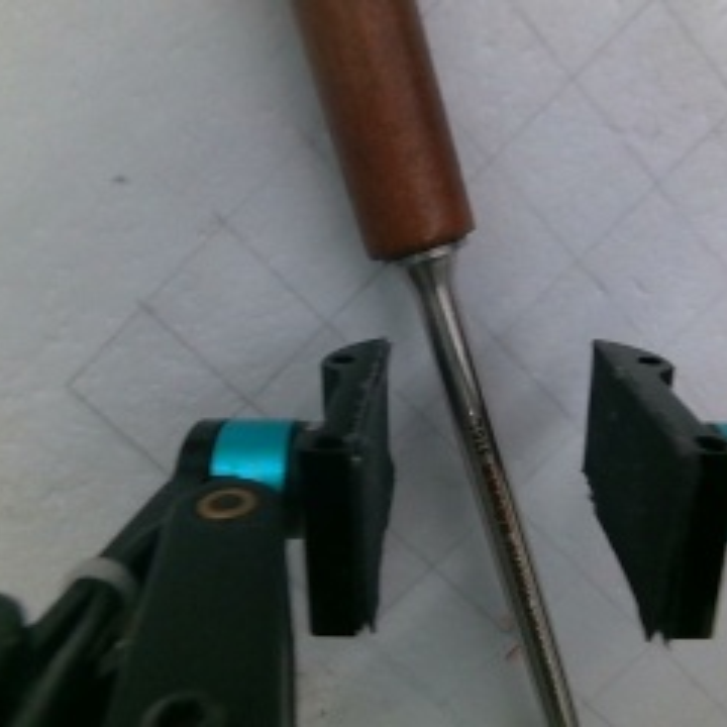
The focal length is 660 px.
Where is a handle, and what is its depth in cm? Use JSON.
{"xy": [361, 34], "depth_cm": 8.8}
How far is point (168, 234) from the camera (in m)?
0.109
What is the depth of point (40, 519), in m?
0.118
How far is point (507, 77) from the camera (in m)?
0.109
